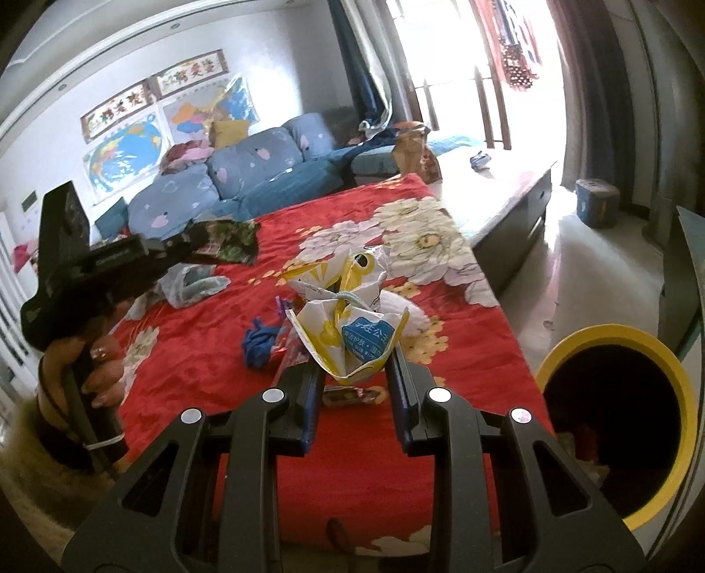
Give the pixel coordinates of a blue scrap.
(260, 339)
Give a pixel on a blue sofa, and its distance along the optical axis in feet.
(247, 176), 7.9 feet
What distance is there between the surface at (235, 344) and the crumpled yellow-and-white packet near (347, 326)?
0.9 feet
